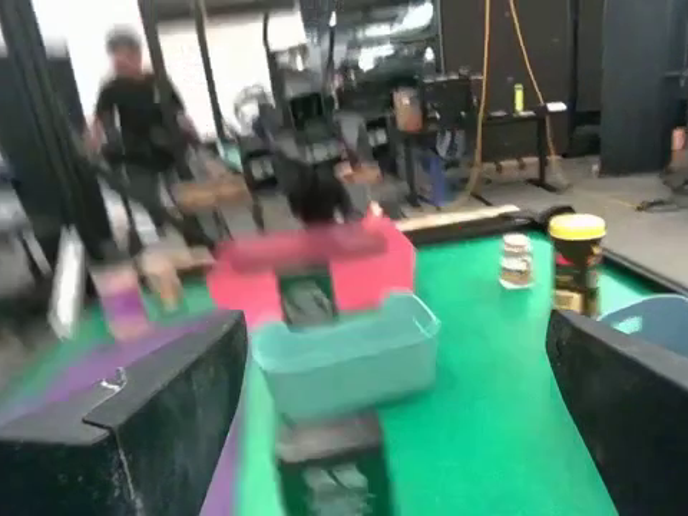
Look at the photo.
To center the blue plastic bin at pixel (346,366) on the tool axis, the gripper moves 2.6cm to the left and 15.4cm down.
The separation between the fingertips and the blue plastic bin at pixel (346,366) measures 26.8cm.
